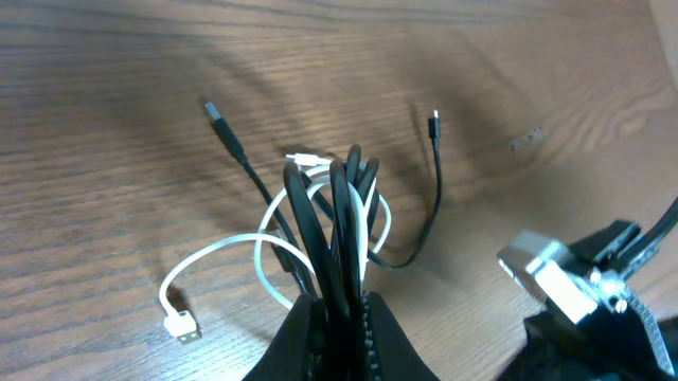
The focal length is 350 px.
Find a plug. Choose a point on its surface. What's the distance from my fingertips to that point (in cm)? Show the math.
Where the fingertips would meet: pixel (338, 312), depth ≈ 9.5 cm
Plug: pixel (180, 323), depth ≈ 21.5 cm
Forward = object depth - fingertip depth = 21.5 - 9.5 = 12.0 cm
Right of the fingertips ≈ -10.0 cm
Down from the fingertips ≈ 5.0 cm
Straight-line distance = sqrt(forward^2 + right^2 + down^2) = sqrt(12.0^2 + (-10.0)^2 + 5.0^2) = 16.4 cm
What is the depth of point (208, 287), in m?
0.225
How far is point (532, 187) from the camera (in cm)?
40.2
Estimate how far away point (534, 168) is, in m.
0.410
